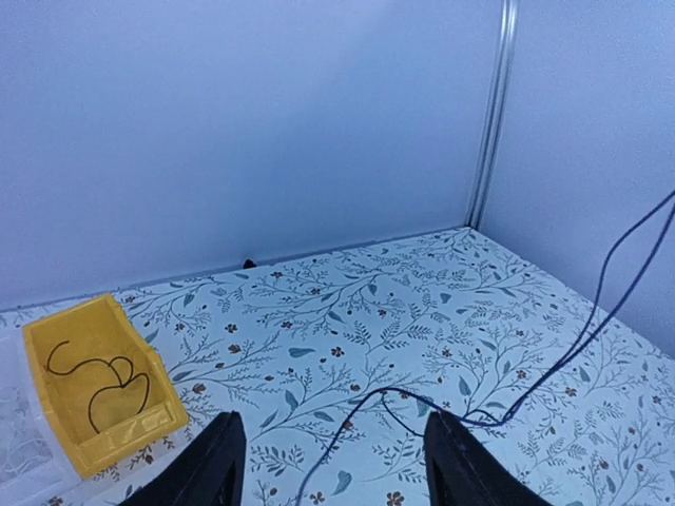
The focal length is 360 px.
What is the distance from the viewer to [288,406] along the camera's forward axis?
350 millimetres

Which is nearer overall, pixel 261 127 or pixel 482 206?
pixel 261 127

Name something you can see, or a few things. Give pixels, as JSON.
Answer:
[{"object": "cable", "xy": [422, 399]}]

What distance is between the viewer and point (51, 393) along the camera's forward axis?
244 mm

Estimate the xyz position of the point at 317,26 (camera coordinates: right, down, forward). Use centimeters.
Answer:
(-2.6, -34.8, 49.2)

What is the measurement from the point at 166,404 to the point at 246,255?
360 millimetres

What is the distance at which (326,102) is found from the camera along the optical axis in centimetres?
56.1

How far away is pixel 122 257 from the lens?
1.663 feet

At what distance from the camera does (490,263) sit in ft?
2.196

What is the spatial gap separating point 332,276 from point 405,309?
13.3 cm

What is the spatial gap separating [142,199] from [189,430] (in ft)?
1.123

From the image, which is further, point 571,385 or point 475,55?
point 475,55

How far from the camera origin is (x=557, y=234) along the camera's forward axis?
670mm

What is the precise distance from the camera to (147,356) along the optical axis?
29.1 centimetres

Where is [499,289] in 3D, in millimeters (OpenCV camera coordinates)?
(289, 72, 583)

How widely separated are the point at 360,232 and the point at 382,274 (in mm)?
143

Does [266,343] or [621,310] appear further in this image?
[621,310]

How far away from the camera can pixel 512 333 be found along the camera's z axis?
0.477 meters
